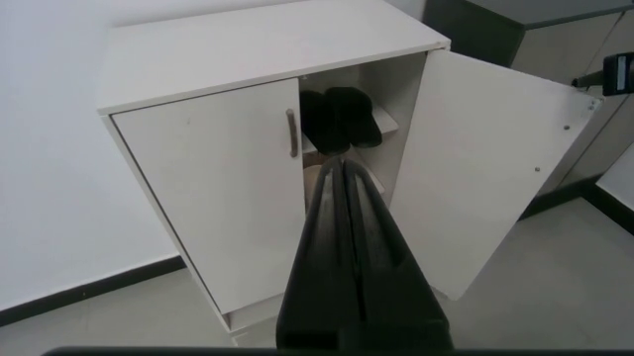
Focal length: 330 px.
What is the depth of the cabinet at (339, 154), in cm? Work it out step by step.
True span: about 64.7 cm
Opposite edges: (140, 186), (590, 115)
Apparent span = sqrt((590 - 140)^2 + (186 - 115)^2) = 456 px
Depth = focal length * true span / apparent span = 330 * 64.7 / 456 = 46.8 cm
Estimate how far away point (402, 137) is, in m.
0.696
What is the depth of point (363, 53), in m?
0.461
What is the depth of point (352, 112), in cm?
70.2
